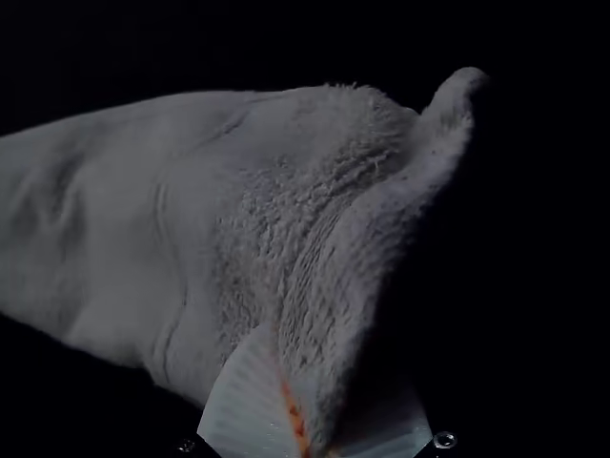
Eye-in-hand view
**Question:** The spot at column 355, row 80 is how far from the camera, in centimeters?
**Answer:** Roughly 22.2 cm.

